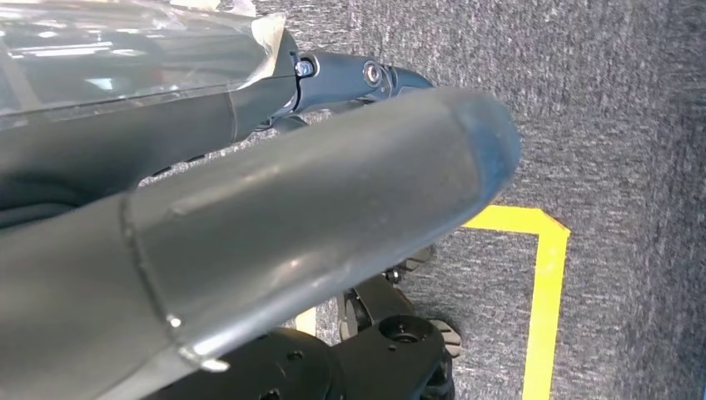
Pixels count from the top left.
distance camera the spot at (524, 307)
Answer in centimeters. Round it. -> approx. 24 centimeters
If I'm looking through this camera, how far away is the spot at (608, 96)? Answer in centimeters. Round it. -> approx. 21 centimeters
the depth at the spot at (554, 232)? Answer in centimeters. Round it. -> approx. 23 centimeters
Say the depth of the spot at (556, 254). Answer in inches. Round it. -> approx. 9 inches
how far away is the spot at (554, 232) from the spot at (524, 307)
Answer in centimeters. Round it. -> approx. 5 centimeters
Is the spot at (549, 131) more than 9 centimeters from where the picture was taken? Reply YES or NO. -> YES
